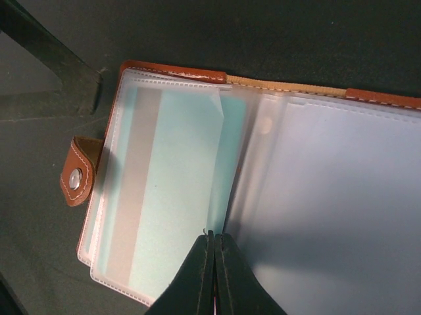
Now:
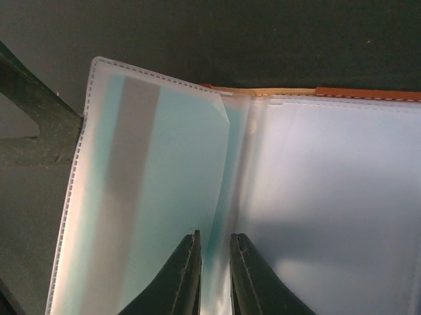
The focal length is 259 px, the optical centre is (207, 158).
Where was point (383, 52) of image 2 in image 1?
out of view
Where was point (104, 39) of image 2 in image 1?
[120, 24]
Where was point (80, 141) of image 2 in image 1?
moved
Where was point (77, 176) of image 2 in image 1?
moved
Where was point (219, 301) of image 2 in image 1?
out of view
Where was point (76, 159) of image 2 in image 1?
moved
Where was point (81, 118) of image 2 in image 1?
moved
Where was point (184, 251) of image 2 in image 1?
on the gripper
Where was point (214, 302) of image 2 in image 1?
out of view
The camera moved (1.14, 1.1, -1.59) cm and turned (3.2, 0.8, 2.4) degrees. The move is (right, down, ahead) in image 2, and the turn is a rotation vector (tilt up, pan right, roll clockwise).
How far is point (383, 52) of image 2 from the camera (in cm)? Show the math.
In image 1: out of view, so can't triangulate
Estimated depth ≈ 9.0 cm
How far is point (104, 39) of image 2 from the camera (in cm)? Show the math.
In image 1: (120, 24)
Lens distortion: small
Without the rotation = (120, 24) rotated by (-3.2, -0.8, -2.4) degrees = (113, 45)
Parallax in x = 113 − 104 = 9 px, too small to triangulate
Estimated depth ≈ 15.7 cm
